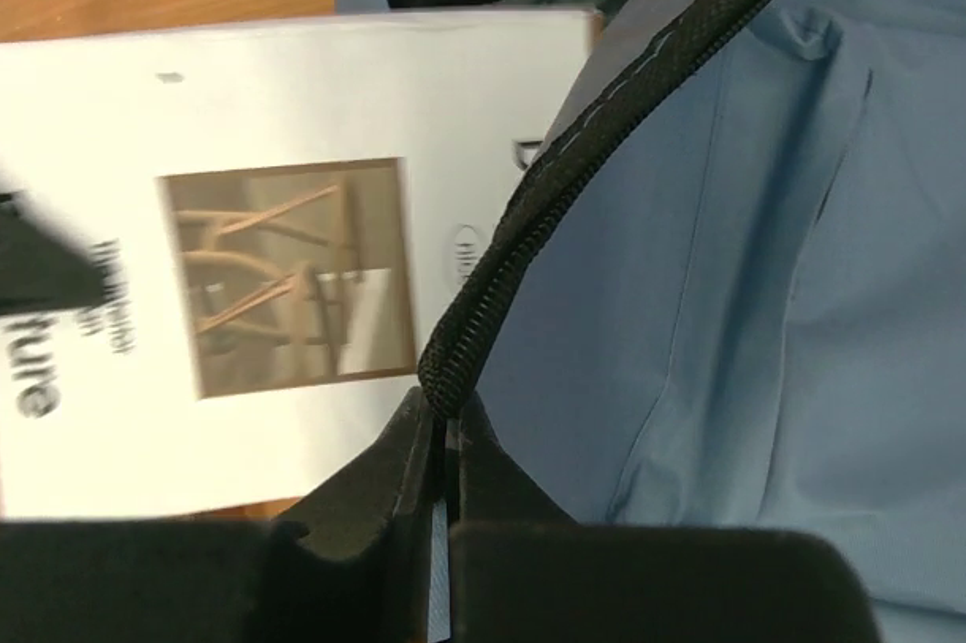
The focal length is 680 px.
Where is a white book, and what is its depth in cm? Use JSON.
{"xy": [271, 163], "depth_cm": 21.3}
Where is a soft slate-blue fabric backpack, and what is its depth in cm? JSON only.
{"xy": [808, 285], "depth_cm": 31.7}
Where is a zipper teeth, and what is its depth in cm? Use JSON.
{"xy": [458, 366], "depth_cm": 12.2}
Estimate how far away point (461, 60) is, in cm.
21.0
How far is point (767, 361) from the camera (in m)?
0.323
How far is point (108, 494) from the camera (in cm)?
22.3
